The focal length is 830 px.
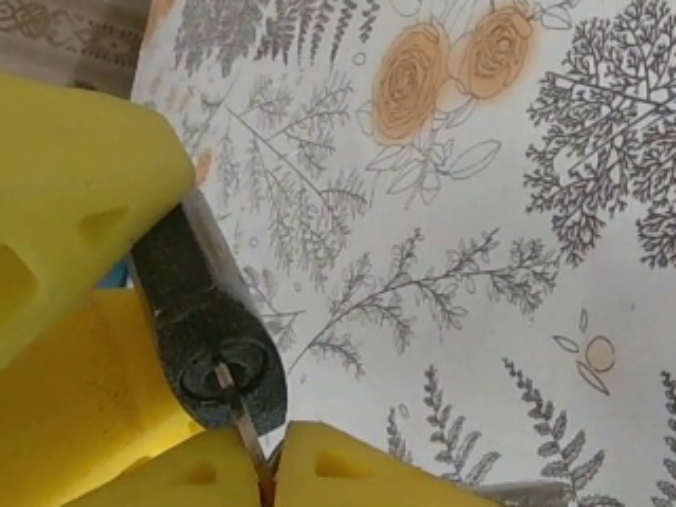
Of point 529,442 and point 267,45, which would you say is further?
point 267,45

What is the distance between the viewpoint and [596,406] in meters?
0.178

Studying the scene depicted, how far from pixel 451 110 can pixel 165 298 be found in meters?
0.164

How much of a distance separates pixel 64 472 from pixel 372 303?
0.519 feet

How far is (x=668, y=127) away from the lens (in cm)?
17.4

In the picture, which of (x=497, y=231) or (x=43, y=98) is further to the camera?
(x=497, y=231)

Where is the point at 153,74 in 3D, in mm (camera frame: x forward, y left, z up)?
(537, 124, 120)

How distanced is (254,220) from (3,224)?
266mm

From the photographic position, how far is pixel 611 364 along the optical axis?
0.579 feet

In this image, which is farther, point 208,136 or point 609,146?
point 208,136

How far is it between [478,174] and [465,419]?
0.207 feet

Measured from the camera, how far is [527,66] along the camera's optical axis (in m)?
0.215

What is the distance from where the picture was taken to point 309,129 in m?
0.318

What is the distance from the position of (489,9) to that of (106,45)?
489mm

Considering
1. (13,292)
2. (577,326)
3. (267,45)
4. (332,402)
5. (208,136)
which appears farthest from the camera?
(208,136)

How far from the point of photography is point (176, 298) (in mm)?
91

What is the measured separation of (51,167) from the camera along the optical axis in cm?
8.4

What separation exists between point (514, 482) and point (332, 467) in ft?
0.392

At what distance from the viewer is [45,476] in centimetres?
10.5

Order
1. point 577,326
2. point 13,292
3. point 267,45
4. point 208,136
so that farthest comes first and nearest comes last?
1. point 208,136
2. point 267,45
3. point 577,326
4. point 13,292

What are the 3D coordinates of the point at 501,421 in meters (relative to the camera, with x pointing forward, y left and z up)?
(0.200, -0.037, -0.038)

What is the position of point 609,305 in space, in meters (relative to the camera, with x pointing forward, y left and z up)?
(0.180, -0.056, -0.010)

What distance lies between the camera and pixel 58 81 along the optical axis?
2.075ft
